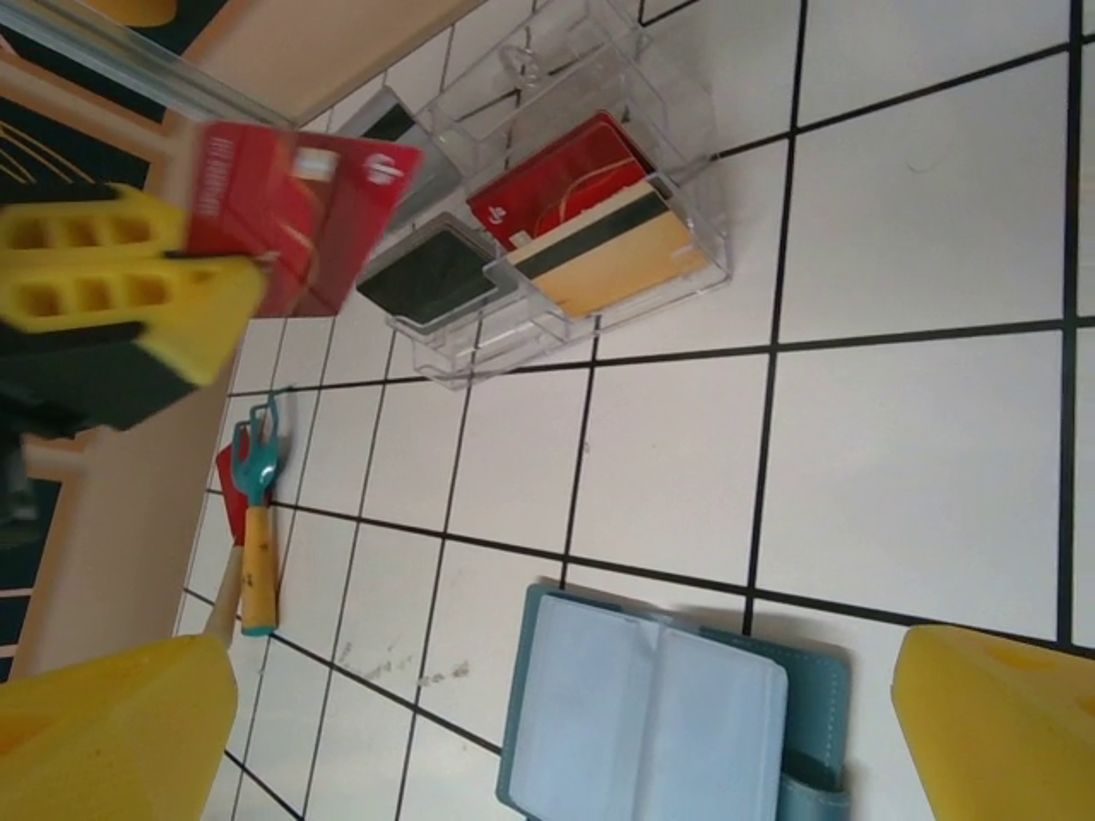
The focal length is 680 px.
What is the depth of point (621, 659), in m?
0.287
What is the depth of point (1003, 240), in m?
0.229
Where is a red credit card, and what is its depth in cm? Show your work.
Position in the image: (594, 161)
Endpoints: (538, 153), (577, 213)
Size in pixels = √((577 - 538)² + (213 - 153)²) = 72 px
Actual size ≈ 3.2 cm
Depth = focal length · actual size / size in pixels = 680 · 3.2 / 72 = 30.2 cm
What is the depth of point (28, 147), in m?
0.647
